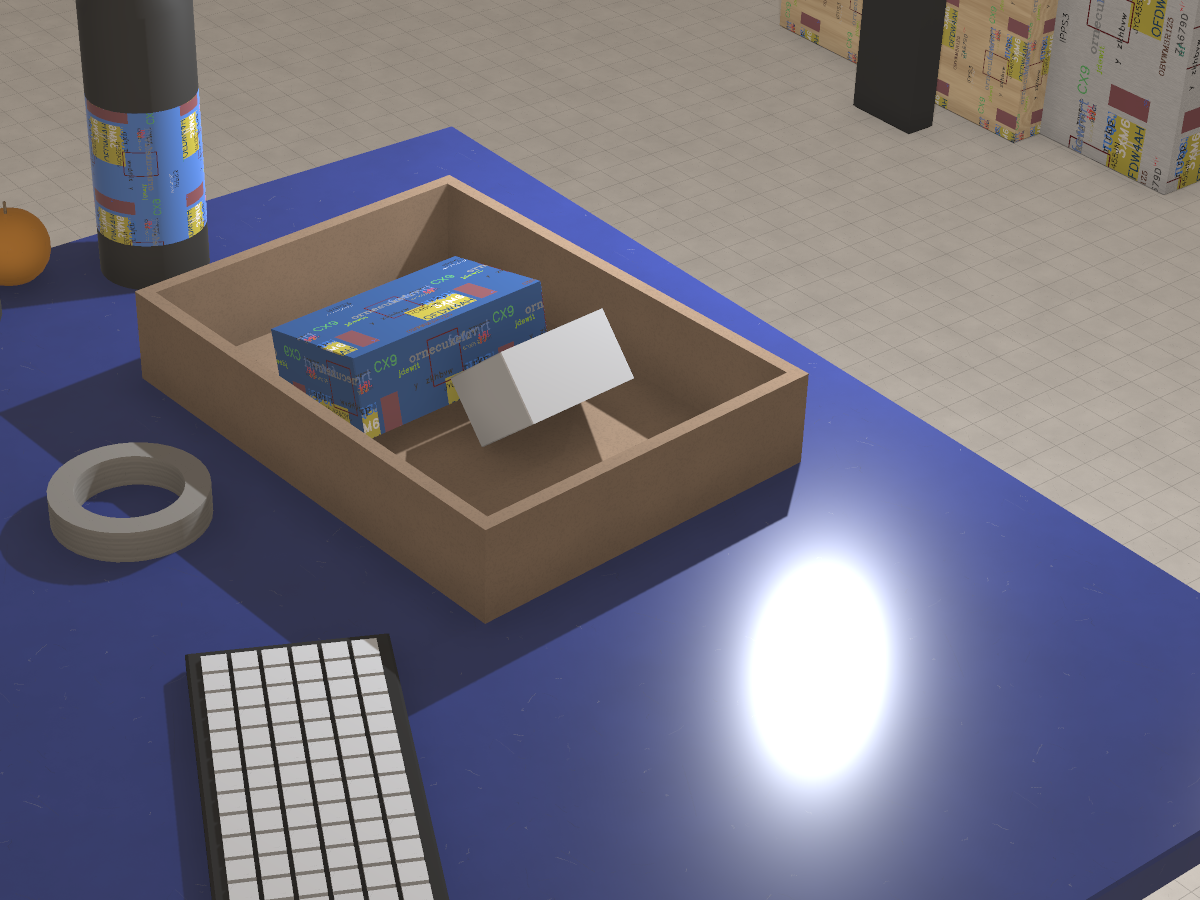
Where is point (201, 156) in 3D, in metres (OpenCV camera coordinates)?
(-0.316, -0.232, 1.934)

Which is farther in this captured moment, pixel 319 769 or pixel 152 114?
pixel 152 114

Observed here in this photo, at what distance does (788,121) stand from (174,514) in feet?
8.272

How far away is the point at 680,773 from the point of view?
148.1 cm

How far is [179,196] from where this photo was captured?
6.300ft

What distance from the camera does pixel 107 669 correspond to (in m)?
1.549

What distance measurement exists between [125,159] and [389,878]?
0.740 metres

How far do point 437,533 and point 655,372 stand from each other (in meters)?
0.306

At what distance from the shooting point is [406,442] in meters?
1.773

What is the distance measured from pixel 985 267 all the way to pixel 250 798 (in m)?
2.382

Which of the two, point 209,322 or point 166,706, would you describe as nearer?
point 166,706

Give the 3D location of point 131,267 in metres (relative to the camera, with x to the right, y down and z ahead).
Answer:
(-0.373, -0.145, 1.944)

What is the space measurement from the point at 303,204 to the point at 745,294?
152.8cm

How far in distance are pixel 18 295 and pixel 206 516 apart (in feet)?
1.208

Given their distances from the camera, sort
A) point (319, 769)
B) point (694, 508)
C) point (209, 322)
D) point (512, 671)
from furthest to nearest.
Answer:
point (209, 322)
point (694, 508)
point (512, 671)
point (319, 769)

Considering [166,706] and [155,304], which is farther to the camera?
[155,304]

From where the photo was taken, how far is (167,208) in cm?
191.9

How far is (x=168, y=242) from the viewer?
193.5 cm

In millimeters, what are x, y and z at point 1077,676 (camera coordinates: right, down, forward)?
(307, 146, 1572)

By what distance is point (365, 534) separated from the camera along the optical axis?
1.675 meters

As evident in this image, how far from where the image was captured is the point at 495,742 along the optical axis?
59.06 inches

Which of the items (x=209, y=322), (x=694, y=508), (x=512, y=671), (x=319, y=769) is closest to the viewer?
(x=319, y=769)

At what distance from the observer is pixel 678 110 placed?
13.297 ft
